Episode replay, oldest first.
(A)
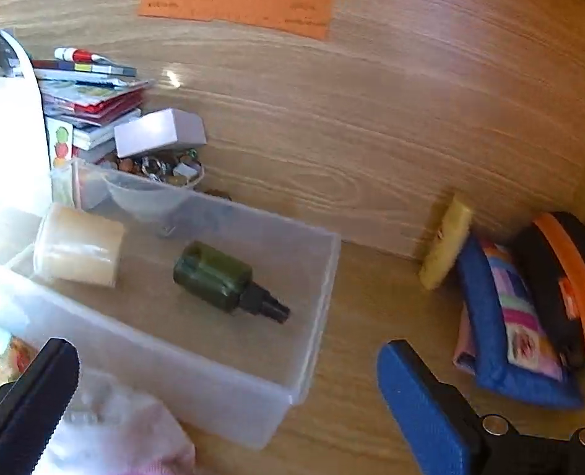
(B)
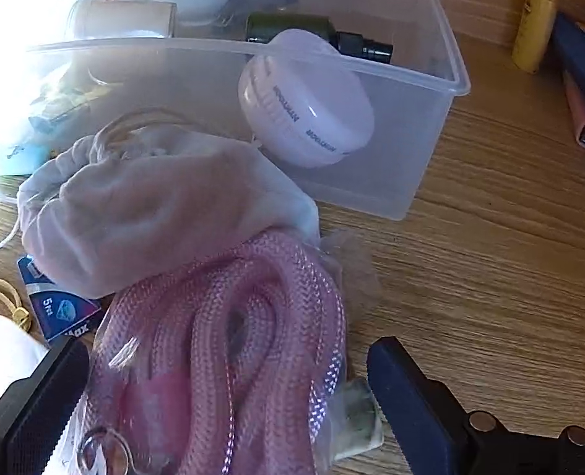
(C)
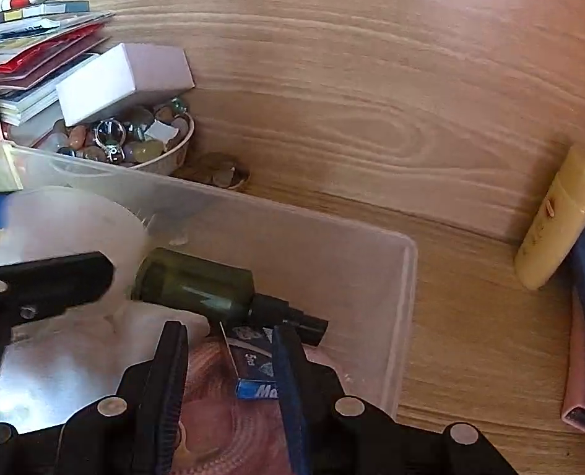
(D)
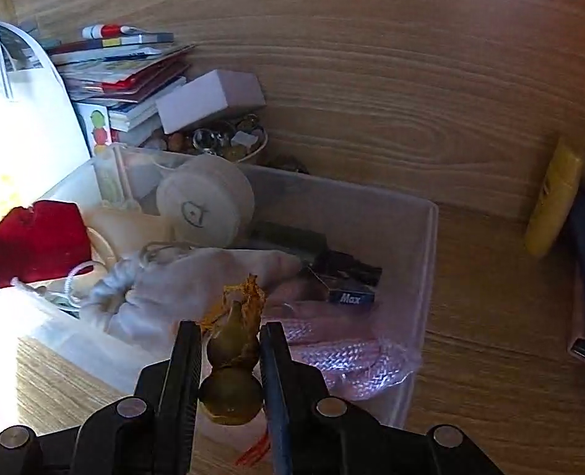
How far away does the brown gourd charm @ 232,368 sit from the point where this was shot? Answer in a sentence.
That's 10.7 centimeters.
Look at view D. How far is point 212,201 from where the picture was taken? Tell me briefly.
About 24.4 centimeters from the camera.
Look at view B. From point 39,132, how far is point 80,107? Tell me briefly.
Estimated: 4.8 centimeters.
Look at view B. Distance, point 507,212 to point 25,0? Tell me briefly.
Best guess: 42.7 centimeters.
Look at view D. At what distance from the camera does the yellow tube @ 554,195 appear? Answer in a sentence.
It's about 25.8 centimeters away.
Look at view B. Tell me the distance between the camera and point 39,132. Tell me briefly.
17.7 centimeters or so.
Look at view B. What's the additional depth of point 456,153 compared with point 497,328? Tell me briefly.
Roughly 6.4 centimeters farther from the camera.
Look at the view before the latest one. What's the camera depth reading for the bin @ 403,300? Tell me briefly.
About 13.4 centimeters from the camera.
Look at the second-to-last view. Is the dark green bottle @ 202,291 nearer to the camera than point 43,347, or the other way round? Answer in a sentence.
Point 43,347 is nearer the lens.
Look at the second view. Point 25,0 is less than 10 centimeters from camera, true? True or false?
false
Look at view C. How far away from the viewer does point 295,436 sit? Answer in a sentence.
Its depth is about 7.7 centimeters.
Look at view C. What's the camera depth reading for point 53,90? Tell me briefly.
Maybe 21.6 centimeters.
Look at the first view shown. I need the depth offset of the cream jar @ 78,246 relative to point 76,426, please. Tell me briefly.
10.9 centimeters more distance.
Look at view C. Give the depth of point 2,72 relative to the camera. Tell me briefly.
About 17.1 centimeters.
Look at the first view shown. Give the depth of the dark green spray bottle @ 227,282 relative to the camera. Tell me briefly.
Maybe 28.3 centimeters.
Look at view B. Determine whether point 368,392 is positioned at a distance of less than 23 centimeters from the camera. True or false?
true
